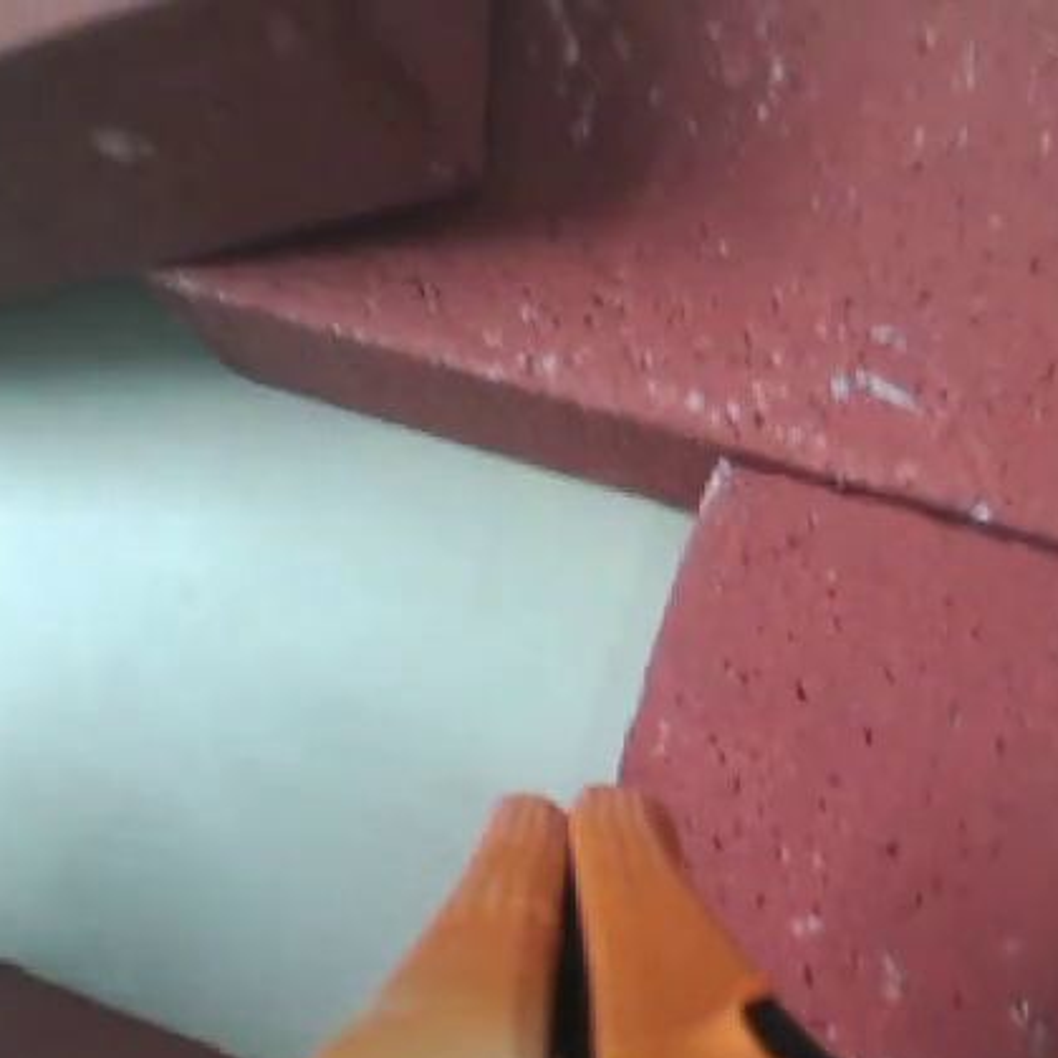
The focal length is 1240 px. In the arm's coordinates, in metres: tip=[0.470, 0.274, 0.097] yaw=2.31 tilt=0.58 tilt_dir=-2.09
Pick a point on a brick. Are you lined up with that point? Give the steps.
Brick: pixel (1041, 821)
Spot straight below the gripper: (653, 851)
Gap right in the picture ~ 0.055 m
Gap up in the picture ~ 0.005 m
Picture right, in the arm's axes = (cos(yaw), sin(yaw)) = (cos(2.31), sin(2.31)) = (-0.674, 0.739)
Picture up, in the arm's axes = (-sin(yaw), cos(yaw)) = (-0.739, -0.674)
Move = gap right * picture right + gap up * picture up = 0.055 * (-0.674, 0.739) + 0.005 * (-0.739, -0.674) = (-0.041, 0.037) m
Goal = tip + move = (0.470, 0.274) + (-0.041, 0.037) = (0.429, 0.311) m
Length of the move = sqrt((-0.041)**2 + 0.037**2) = 0.055 m
Lined up (within 0.02 m)? 0.055 >= 0.02, so no
